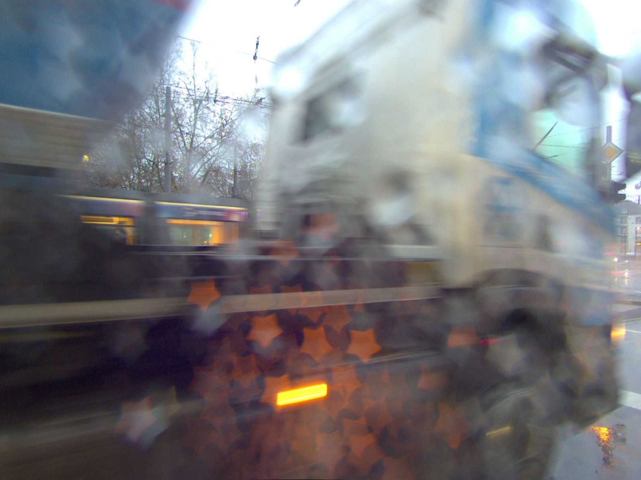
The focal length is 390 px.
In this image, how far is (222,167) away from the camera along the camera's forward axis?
350 centimetres

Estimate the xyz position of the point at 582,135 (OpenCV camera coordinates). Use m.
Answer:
(1.70, -0.66, 2.66)

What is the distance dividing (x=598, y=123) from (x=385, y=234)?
1.70 m

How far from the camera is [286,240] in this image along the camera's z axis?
7.64 ft

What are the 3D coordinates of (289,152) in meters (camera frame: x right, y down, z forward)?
(-0.20, -0.54, 2.51)

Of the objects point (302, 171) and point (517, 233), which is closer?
point (517, 233)

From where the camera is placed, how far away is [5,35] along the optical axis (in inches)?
45.9

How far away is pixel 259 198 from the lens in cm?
289

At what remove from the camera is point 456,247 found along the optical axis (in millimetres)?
1806

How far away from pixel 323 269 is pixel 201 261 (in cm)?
69

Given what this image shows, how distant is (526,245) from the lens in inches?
84.9

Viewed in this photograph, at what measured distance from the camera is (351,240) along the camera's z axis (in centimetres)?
201

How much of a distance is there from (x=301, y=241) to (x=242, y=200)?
0.74m

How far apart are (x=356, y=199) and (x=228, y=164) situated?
1533 millimetres

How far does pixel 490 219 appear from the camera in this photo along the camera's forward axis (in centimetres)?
200

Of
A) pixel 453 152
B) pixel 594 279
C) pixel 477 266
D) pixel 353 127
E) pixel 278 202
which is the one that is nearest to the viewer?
pixel 453 152

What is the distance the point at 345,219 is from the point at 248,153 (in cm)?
140

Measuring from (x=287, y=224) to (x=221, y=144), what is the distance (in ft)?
5.24

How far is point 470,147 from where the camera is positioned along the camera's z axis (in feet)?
6.04

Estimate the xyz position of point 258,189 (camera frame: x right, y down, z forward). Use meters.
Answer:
(-0.44, -0.35, 2.80)

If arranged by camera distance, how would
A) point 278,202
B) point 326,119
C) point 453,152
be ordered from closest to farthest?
point 453,152 → point 326,119 → point 278,202

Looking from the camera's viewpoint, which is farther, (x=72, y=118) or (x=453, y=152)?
(x=72, y=118)

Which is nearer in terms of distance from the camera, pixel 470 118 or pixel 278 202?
pixel 470 118
